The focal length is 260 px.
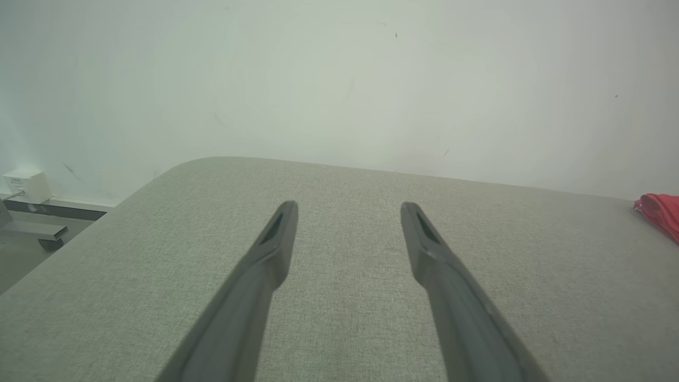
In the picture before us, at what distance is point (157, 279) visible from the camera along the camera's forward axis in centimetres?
23.9

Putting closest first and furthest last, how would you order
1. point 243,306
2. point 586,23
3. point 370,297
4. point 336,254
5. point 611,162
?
point 243,306, point 370,297, point 336,254, point 586,23, point 611,162

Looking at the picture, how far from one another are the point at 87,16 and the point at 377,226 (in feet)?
2.64

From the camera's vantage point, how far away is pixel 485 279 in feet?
0.86

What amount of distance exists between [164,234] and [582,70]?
903 millimetres

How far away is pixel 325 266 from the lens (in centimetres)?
26.4

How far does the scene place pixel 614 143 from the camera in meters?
0.66

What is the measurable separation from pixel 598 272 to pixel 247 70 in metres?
0.72

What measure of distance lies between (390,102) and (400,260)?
0.47 metres

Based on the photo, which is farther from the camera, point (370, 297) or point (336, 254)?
point (336, 254)

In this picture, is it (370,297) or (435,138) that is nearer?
(370,297)

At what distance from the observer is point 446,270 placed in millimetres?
73

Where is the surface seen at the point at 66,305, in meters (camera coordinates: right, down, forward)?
(-0.242, 0.093, 0.210)

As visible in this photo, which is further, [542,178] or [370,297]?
[542,178]

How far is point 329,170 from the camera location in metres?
0.47

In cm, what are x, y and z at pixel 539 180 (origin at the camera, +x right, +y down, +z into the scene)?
(56.4, -6.0, 71.3)

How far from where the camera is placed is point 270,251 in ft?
0.27

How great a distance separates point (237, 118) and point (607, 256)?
0.75 m

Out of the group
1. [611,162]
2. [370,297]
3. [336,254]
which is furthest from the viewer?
[611,162]

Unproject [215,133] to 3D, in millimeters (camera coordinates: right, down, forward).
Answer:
(-329, -177, 666)

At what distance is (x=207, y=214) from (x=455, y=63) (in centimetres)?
60.5

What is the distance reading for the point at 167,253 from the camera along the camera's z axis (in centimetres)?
26.8

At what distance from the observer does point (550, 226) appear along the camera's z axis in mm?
367
